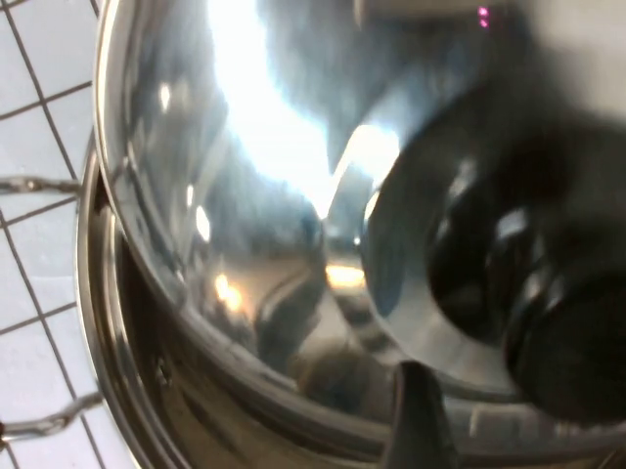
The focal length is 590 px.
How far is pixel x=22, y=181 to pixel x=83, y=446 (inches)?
approx. 5.5 inches
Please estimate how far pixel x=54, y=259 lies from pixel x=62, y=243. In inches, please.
approx. 0.4 inches
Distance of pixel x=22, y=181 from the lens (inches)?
approx. 12.1 inches
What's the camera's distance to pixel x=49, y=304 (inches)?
approx. 12.2 inches
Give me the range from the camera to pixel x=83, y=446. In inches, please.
approx. 12.2 inches
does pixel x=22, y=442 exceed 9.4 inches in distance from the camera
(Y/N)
Y
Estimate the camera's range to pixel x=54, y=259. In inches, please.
approx. 12.1 inches
